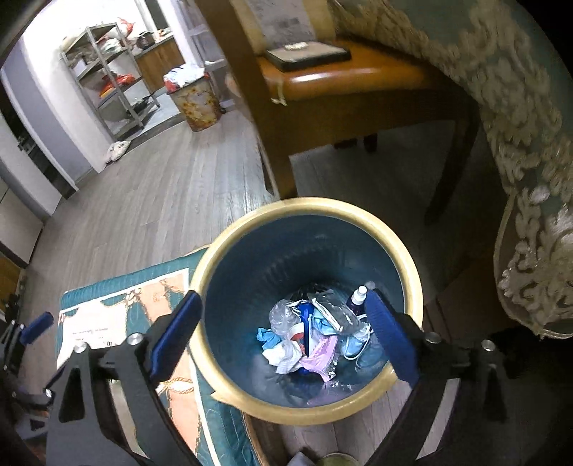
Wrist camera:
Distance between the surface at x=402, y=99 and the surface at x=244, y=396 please approx. 13.3 in
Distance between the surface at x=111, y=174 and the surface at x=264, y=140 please approx. 63.0 in
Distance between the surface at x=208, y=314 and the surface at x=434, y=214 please approx. 20.6 in
